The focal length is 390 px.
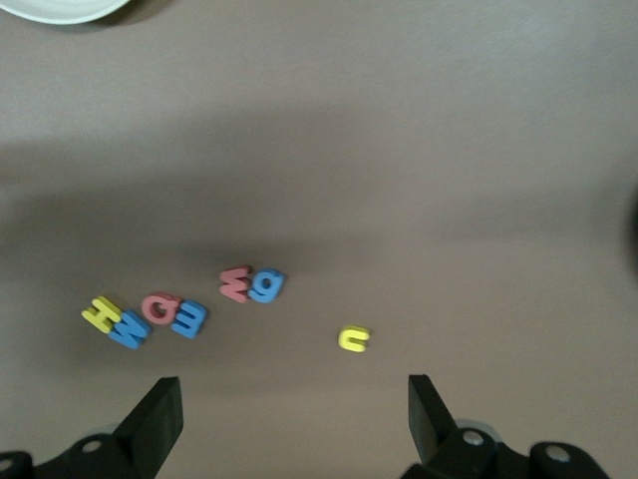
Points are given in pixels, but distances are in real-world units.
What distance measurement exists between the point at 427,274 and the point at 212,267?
19.5 centimetres

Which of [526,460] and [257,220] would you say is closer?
[526,460]

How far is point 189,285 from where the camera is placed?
1.206 feet

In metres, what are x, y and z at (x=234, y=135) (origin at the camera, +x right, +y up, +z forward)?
(-0.069, 0.085, 0.310)

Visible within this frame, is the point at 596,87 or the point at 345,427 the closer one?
the point at 596,87

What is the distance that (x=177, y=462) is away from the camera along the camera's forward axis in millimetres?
465

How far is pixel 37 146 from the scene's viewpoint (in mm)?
330

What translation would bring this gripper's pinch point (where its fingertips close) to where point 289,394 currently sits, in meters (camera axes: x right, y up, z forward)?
(-0.023, -0.103, 0.243)

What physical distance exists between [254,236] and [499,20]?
24.7 centimetres

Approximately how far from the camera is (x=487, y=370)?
14.66 inches

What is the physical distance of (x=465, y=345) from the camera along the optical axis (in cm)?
36.4

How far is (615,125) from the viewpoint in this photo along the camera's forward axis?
28.1 centimetres

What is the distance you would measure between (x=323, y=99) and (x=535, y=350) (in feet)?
0.977

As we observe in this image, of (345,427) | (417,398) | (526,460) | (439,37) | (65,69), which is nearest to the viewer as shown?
(526,460)

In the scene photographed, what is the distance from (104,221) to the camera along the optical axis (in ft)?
1.150

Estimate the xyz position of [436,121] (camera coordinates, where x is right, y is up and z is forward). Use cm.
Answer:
(8.7, 9.1, 29.2)

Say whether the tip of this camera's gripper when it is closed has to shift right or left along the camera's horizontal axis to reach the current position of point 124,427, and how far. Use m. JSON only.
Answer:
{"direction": "left", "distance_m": 0.048}

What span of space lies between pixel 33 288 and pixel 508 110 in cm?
46.7

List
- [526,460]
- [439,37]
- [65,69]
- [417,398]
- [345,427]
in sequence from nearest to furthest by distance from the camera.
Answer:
[526,460], [417,398], [439,37], [65,69], [345,427]

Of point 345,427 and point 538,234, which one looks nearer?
point 538,234

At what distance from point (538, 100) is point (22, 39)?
395 mm

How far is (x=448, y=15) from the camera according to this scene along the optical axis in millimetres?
265

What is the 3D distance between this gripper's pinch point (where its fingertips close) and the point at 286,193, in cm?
18.9

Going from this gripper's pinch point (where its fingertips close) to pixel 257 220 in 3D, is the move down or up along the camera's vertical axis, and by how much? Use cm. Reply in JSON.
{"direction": "up", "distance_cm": 7.8}

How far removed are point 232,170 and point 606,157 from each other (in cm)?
29.2

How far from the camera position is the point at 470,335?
360mm

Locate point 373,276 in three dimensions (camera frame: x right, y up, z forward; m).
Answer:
(0.047, -0.032, 0.346)
